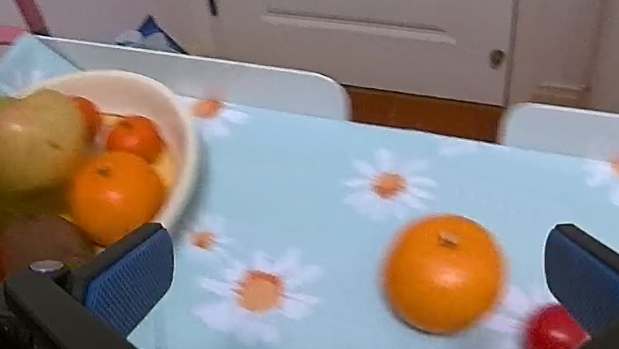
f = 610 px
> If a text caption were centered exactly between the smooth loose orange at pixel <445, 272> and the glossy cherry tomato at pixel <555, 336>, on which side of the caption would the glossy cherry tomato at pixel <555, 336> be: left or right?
Right
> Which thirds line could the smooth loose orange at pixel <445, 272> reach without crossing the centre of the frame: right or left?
Right
